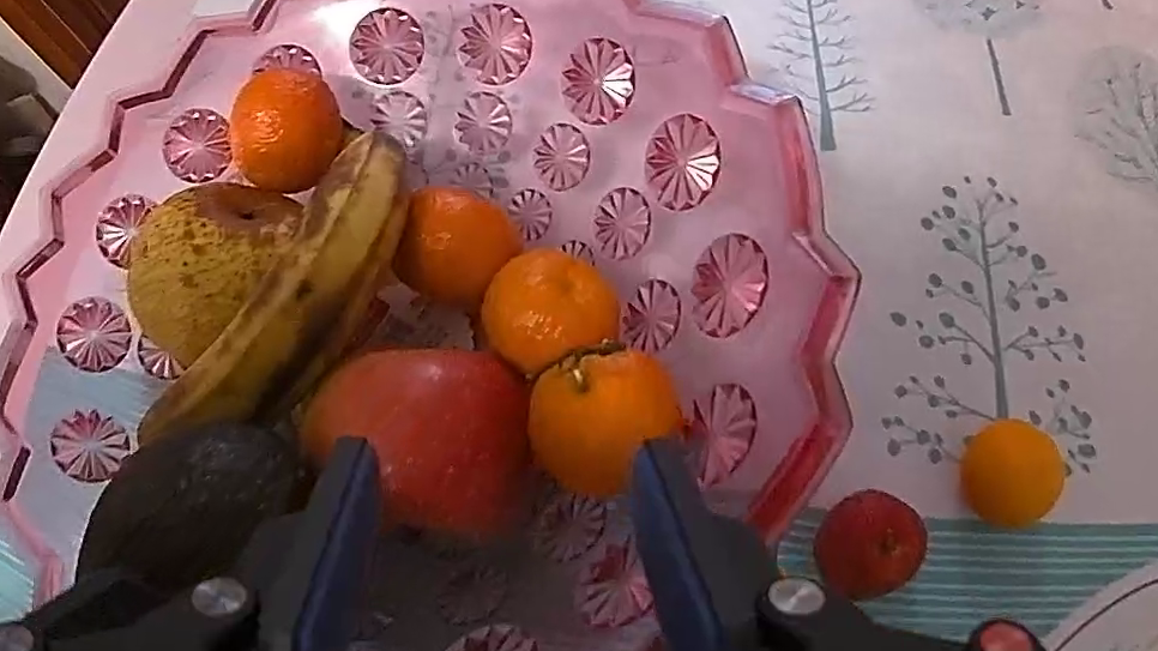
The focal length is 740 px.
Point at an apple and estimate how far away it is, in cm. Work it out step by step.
Position in the image: (429, 435)
Edge pixels: (417, 349), (417, 530)
Apparent size = 530 - 349 = 181 px
Physical size ≈ 4.8 cm
Depth = focal length × physical size / apparent size = 740 × 4.8 / 181 = 19.6 cm
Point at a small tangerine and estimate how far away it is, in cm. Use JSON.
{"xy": [1011, 470], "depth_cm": 17.1}
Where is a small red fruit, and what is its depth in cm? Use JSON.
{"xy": [867, 542], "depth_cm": 17.6}
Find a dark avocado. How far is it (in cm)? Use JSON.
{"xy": [195, 496], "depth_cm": 16.0}
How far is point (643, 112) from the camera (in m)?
0.231
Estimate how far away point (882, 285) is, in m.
0.232
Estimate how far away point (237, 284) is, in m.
0.213
